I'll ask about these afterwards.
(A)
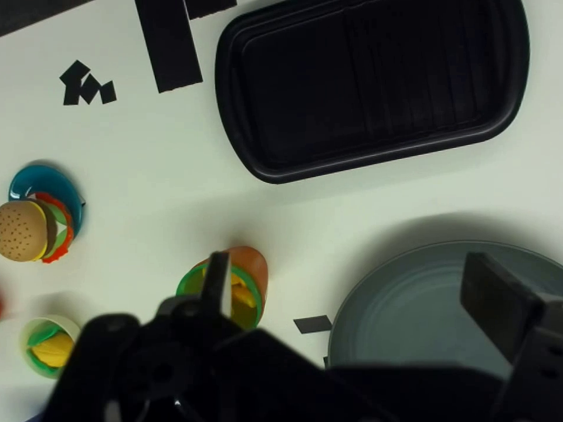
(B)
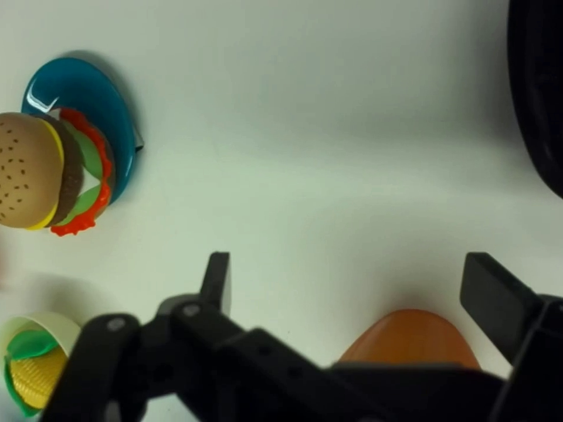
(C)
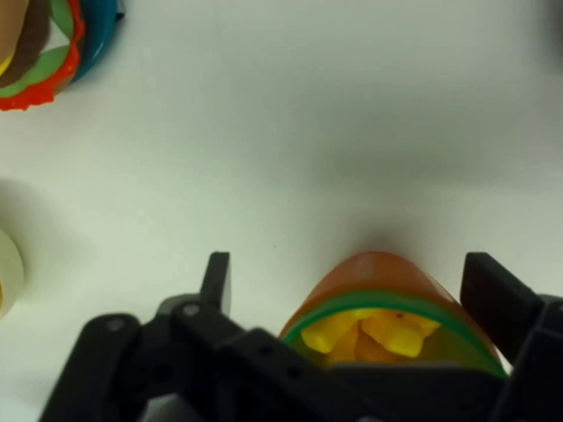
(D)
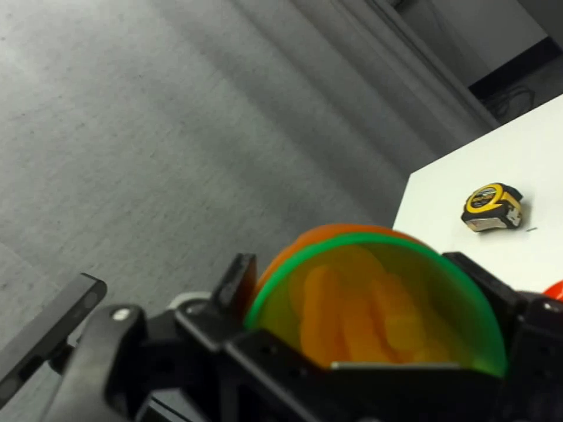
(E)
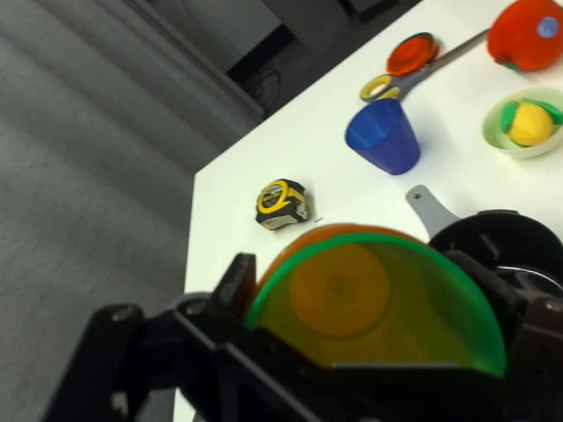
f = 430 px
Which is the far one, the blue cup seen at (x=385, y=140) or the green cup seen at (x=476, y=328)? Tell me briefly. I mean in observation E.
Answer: The blue cup is the more distant one.
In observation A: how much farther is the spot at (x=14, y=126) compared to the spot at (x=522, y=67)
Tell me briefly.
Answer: Estimated 12.9 cm.
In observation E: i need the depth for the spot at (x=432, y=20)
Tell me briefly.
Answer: Depth: 70.2 cm.
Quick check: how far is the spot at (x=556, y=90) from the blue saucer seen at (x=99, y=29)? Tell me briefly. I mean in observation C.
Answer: Best guess: 21.4 cm.
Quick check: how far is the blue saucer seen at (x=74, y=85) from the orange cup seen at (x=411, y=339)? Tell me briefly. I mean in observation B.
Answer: Estimated: 23.9 cm.
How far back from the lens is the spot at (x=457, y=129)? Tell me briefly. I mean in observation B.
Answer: 19.9 cm.
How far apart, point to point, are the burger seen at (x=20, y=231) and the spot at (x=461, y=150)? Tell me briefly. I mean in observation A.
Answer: About 43.3 cm apart.
